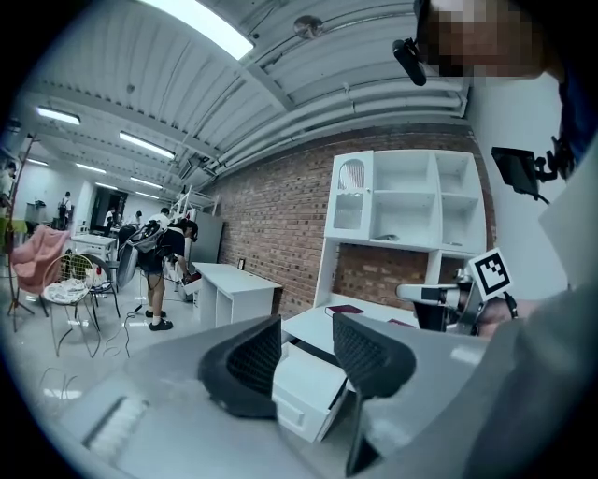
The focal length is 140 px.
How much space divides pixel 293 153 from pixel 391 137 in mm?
1159

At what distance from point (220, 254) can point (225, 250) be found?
7.78 inches

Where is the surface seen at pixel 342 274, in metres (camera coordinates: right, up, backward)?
(0.333, -0.273, -1.141)

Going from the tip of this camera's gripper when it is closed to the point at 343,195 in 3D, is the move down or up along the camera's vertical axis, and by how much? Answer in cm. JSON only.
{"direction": "up", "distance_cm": 36.6}

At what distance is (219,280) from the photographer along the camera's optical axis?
1185 millimetres

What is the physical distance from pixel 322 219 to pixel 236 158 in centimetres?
184.1

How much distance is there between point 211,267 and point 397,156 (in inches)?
87.01

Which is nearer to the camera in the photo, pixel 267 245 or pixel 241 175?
pixel 267 245

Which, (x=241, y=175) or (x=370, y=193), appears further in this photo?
(x=241, y=175)

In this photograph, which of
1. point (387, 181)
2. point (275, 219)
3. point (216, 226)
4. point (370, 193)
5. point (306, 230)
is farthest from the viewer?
point (216, 226)

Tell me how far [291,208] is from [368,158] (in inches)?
36.17

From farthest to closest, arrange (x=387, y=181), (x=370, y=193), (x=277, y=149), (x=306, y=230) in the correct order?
(x=277, y=149), (x=306, y=230), (x=387, y=181), (x=370, y=193)

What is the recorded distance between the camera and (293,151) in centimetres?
166.5

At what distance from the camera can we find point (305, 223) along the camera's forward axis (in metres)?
1.409

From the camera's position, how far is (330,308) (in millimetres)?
846

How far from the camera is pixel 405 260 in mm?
895

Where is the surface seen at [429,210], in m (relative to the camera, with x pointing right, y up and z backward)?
(0.866, 0.213, -0.763)

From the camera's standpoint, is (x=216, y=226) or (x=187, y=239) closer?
(x=187, y=239)

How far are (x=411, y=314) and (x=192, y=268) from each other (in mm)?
2677

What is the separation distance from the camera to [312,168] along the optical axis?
145.9 centimetres

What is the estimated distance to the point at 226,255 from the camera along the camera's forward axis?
212.6cm

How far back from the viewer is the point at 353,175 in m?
0.893

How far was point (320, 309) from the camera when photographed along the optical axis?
2.990 ft

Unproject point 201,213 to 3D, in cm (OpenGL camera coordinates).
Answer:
(-157.7, 44.1, -190.6)

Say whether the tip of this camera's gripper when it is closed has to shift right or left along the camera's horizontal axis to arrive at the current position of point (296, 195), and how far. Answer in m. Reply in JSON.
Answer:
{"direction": "left", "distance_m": 0.073}

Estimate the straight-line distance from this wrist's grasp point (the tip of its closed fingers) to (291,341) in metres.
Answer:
0.790

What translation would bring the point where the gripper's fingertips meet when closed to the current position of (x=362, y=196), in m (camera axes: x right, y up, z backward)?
(0.373, 0.342, -0.732)
